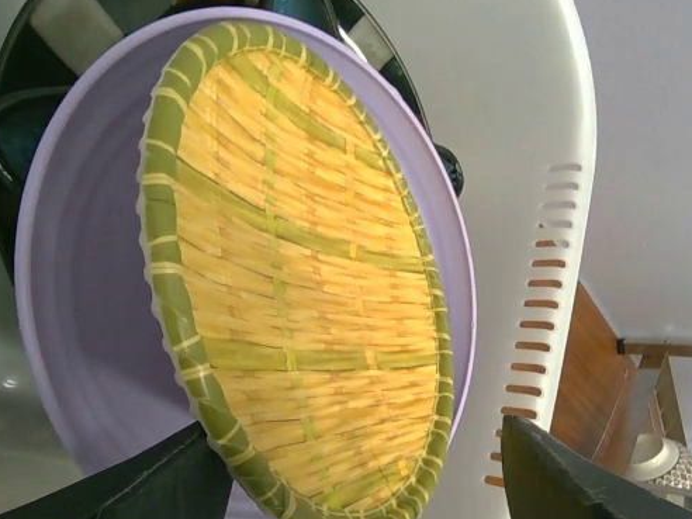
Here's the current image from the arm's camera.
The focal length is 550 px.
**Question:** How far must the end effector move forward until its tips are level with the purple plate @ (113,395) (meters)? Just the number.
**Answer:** 0.011

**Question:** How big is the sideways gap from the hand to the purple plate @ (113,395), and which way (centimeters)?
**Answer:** left 7.4

